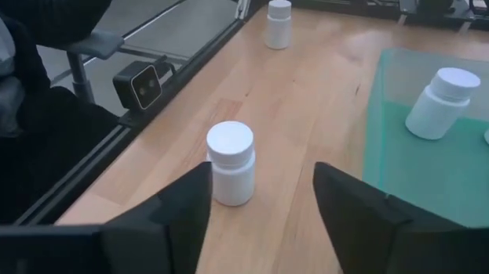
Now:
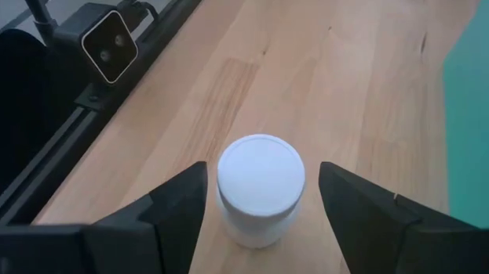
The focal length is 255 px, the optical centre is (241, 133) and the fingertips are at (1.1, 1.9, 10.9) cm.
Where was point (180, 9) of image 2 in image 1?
[190, 68]
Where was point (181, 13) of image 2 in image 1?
[191, 71]
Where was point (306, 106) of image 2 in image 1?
[273, 127]
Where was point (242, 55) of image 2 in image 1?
[231, 97]
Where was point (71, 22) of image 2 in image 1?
[125, 71]
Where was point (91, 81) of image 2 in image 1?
[129, 108]
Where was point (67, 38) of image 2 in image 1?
[122, 79]
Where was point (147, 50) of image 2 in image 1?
[167, 92]
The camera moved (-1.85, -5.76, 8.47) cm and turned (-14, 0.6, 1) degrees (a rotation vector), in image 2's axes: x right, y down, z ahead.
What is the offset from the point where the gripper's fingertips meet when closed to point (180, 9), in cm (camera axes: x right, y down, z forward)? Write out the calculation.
In image 1: (190, 68)
Lens distortion: small
With the camera's turn undone = (190, 68) rotated by (14, -0.6, -1) degrees = (180, -3)
Shift in y = -3 - 9 = -12 px
Pixels from centre = -3 - 133 = -136 px
Depth = (focal length × move down - pixels from centre × move ahead) / shift = (255 × (-5.76) - (-136) × 8.47) / (-12) = (-1468.8 - (-1151.92)) / (-12) = -316.88 / (-12) = 26.4 cm
Right of the camera ≈ -6.4 cm
Down from the camera ≈ -13.0 cm
Offset = (right, down, depth) - fingertips = (-6.4, -13.0, 26.4) - (1.1, 1.9, 10.9) = (-7.5, -14.9, 15.5) cm
If I closed now, would that point be between the fingertips? no
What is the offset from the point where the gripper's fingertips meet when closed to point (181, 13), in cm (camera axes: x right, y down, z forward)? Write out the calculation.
In image 1: (191, 71)
Lens distortion: small
With the camera's turn undone = (191, 71) rotated by (14, -0.6, -1) degrees = (181, 0)
Shift in y = 0 - 13 = -13 px
Pixels from centre = 0 - 133 = -133 px
Depth = (focal length × move down - pixels from centre × move ahead) / shift = (255 × (-5.76) - (-133) × 8.47) / (-13) = (-1468.8 - (-1126.51)) / (-13) = -342.29 / (-13) = 26.3 cm
Right of the camera ≈ -6.2 cm
Down from the camera ≈ -12.5 cm
Offset = (right, down, depth) - fingertips = (-6.2, -12.5, 26.3) - (1.1, 1.9, 10.9) = (-7.3, -14.4, 15.4) cm
If I closed now, would that point be between the fingertips? no
